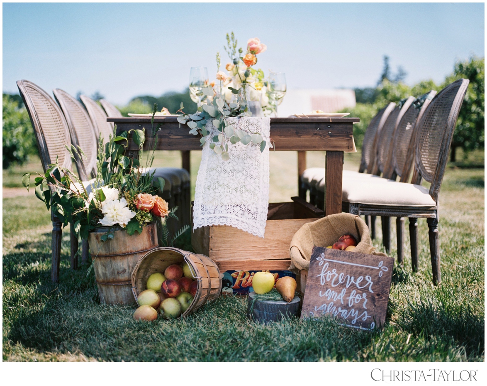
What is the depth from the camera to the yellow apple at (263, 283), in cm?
178.3
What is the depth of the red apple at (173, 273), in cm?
191.1
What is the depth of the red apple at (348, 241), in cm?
189.8
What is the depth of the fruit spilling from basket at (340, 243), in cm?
186.8
